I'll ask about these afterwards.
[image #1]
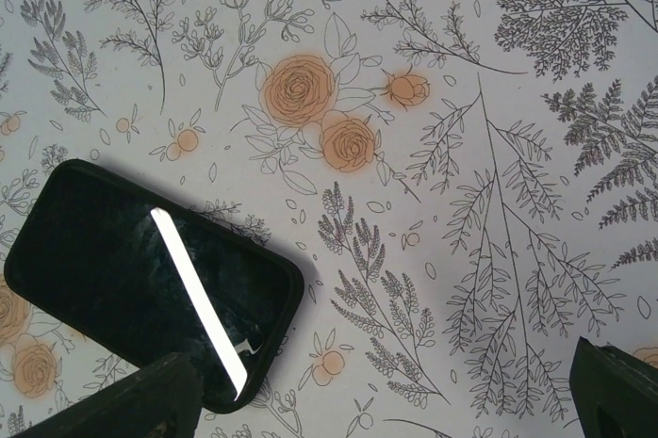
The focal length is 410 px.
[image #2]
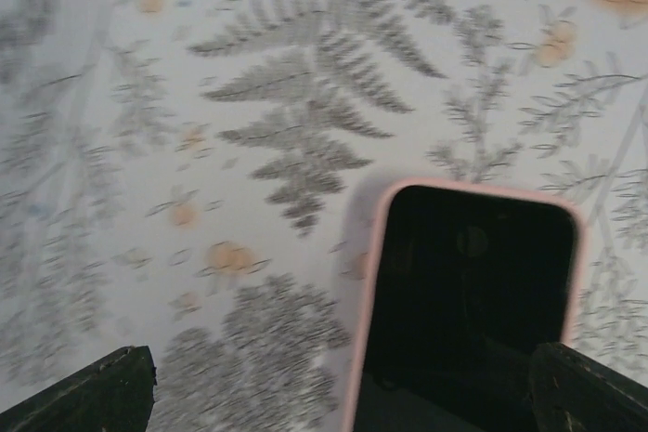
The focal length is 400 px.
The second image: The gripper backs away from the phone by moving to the left.
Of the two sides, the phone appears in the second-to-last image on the left.
